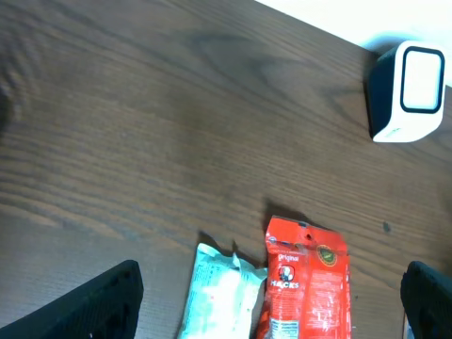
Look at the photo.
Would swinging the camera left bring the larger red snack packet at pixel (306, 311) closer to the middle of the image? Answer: no
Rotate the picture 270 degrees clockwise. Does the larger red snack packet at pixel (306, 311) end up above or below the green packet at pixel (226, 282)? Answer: above
